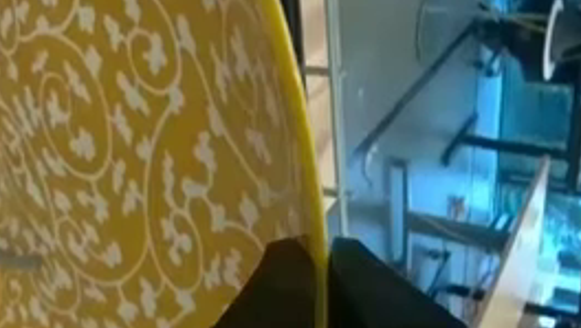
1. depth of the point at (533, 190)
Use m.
3.314
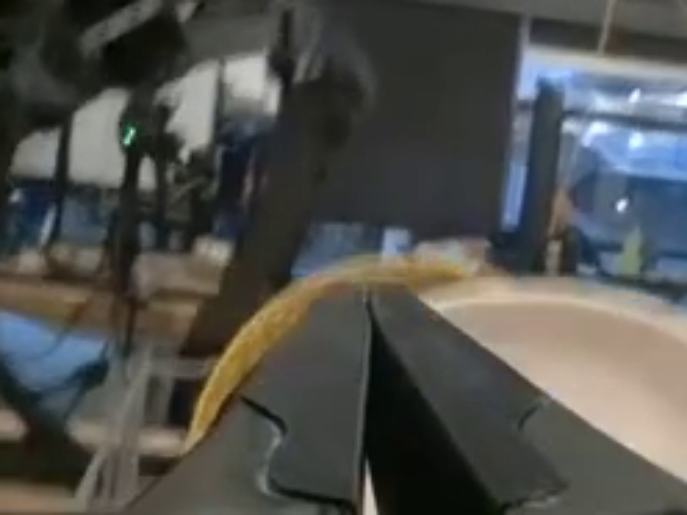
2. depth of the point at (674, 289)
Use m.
4.733
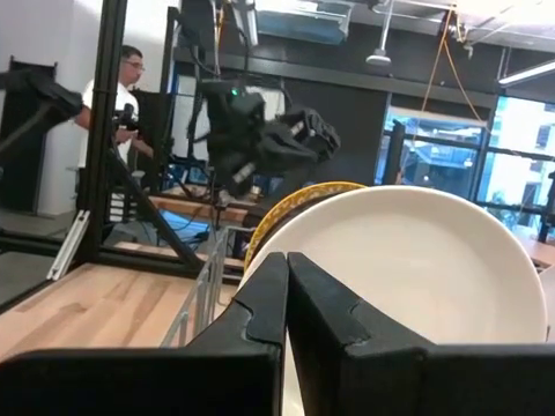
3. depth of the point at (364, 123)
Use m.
4.663
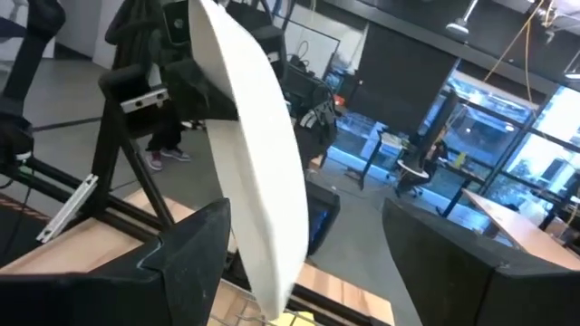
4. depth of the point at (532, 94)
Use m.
3.809
